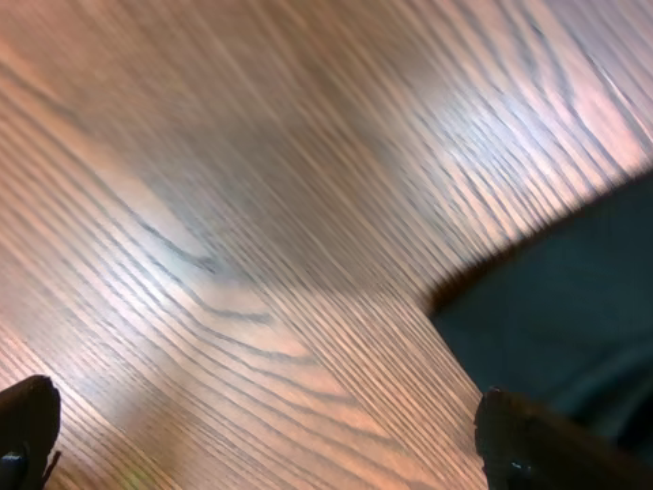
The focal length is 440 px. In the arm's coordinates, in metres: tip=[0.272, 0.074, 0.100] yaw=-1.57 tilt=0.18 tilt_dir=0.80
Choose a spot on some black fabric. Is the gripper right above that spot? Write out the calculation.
Black fabric: pixel (573, 331)
Spot straight below the gripper: (300, 242)
Gap right in the image ~ 0.121 m
Gap up in the image ~ -0.032 m
Image right, in the arm's axes = (cos(yaw), sin(yaw)) = (cos(-1.57), sin(-1.57)) = (0.001, -1.000)
Image up, in the arm's axes = (-sin(yaw), cos(yaw)) = (1.000, 0.001)
Move = gap right * image right + gap up * image up = 0.121 * (0.001, -1.000) + (-0.032) * (1.000, 0.001) = (-0.032, -0.121) m
Target = tip + move = (0.272, 0.074) + (-0.032, -0.121) = (0.240, -0.047) m
Distance to move = sqrt((-0.032)**2 + (-0.121)**2) = 0.125 m
Lined up (within 0.02 m)? 0.125 >= 0.02, so no
